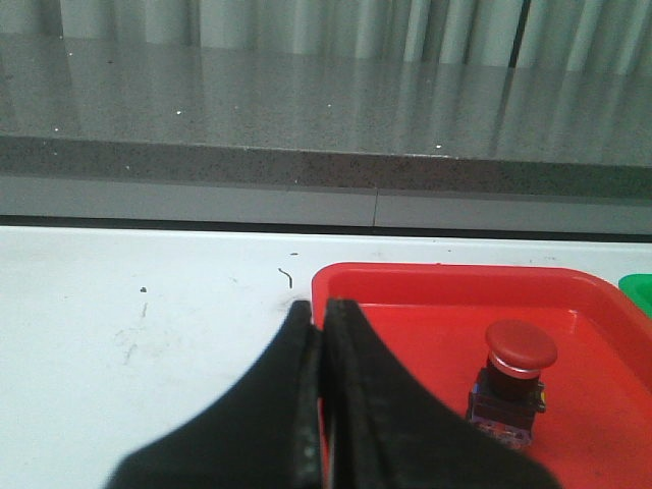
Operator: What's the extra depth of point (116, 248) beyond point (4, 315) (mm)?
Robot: 103 mm
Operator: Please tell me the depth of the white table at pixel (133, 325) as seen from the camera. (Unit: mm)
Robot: 390 mm
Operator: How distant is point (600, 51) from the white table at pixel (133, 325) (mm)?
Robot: 1201 mm
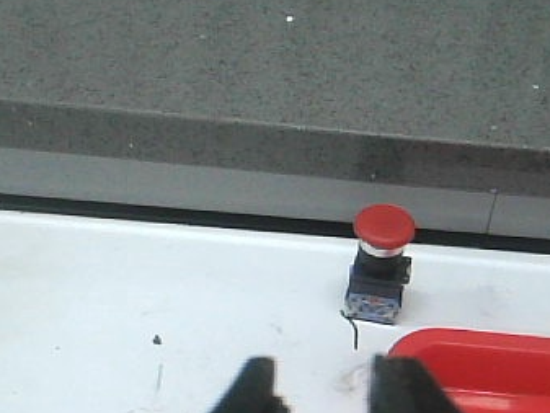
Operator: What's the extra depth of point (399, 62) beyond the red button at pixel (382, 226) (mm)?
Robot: 117 mm
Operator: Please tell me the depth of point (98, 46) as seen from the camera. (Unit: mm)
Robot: 611 mm
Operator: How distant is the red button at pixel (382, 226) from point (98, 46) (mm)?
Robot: 266 mm
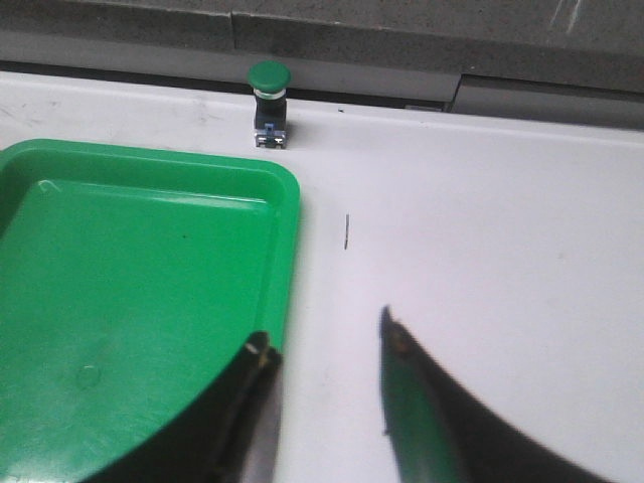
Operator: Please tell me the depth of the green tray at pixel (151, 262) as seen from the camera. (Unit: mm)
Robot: 402 mm
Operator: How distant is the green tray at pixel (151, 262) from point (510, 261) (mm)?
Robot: 301 mm
